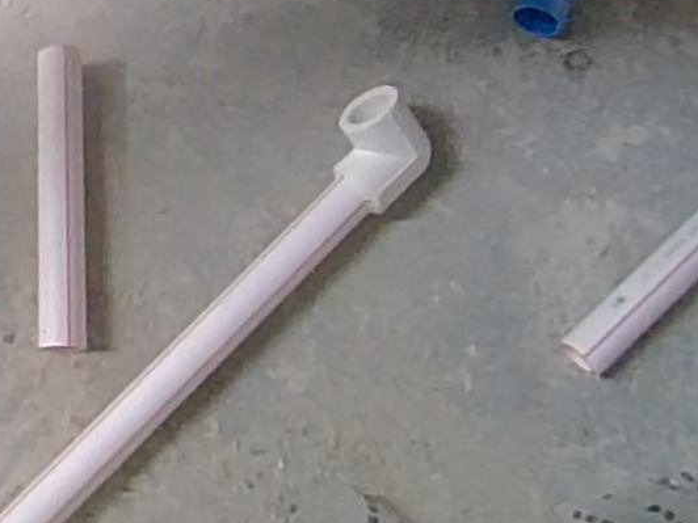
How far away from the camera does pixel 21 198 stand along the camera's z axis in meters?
0.405

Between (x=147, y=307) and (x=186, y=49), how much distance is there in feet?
0.412

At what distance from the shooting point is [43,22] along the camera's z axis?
425 millimetres

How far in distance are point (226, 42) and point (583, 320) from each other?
8.12 inches

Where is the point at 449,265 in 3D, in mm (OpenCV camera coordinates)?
(44, 1, 431)

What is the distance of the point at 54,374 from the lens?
395mm

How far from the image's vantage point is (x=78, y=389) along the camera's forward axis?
1.294 feet

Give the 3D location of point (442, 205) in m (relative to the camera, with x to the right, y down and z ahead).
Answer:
(0.041, -0.027, 0.436)

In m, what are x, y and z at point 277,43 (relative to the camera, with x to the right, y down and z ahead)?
(-0.035, -0.106, 0.439)

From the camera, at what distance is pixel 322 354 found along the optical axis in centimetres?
41.5

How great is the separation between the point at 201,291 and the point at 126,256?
3.8cm

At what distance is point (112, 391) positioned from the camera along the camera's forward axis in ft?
1.295

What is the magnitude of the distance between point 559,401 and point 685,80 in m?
0.167

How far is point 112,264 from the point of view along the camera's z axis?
40.9 cm

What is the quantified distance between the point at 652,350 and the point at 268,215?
18.2 cm

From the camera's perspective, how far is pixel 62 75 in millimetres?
402

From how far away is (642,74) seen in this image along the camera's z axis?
463 mm
